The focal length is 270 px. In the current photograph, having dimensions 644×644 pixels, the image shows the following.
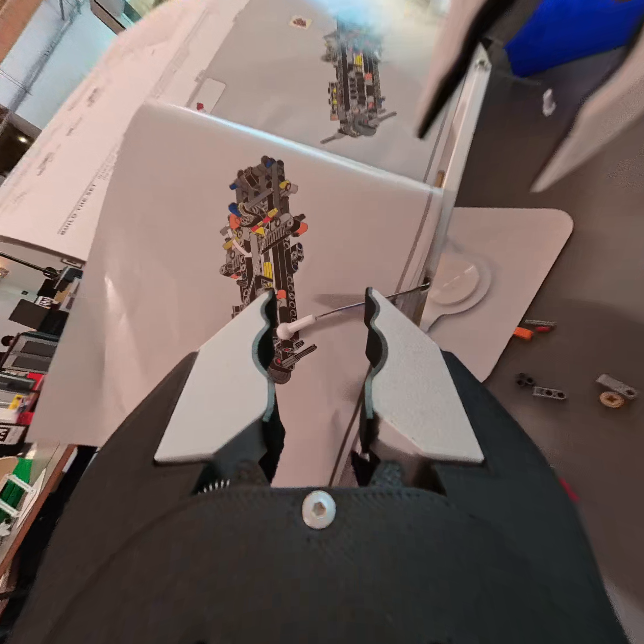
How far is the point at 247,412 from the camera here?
7.1cm

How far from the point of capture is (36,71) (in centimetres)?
431.7

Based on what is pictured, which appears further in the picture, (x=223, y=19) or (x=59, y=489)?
(x=59, y=489)

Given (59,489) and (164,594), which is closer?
(164,594)

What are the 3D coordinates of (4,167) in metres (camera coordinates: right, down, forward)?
(-5.700, -2.788, 4.851)

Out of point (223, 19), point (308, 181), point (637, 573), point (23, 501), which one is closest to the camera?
point (308, 181)

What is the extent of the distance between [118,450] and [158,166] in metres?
0.168

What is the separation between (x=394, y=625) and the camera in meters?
0.038

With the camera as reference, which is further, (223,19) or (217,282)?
(223,19)

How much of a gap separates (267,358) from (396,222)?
113 mm

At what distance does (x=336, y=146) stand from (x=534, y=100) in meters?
0.378

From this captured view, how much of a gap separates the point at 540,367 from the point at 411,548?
0.287 meters

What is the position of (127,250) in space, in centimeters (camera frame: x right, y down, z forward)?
(-11.9, -4.4, 16.6)

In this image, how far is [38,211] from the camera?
0.669ft

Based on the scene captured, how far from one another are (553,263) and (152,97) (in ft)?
1.298

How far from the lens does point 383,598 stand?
4.0 cm

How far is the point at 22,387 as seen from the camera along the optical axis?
2.587 metres

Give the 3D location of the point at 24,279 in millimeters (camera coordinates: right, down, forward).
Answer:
(-4962, -710, 4508)

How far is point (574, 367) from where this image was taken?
243 mm

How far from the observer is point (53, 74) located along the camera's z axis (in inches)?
173.96

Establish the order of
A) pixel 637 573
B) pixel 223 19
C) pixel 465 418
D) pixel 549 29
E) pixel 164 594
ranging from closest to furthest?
pixel 164 594 → pixel 465 418 → pixel 637 573 → pixel 223 19 → pixel 549 29

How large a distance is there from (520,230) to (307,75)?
0.277 meters

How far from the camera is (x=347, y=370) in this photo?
170 mm
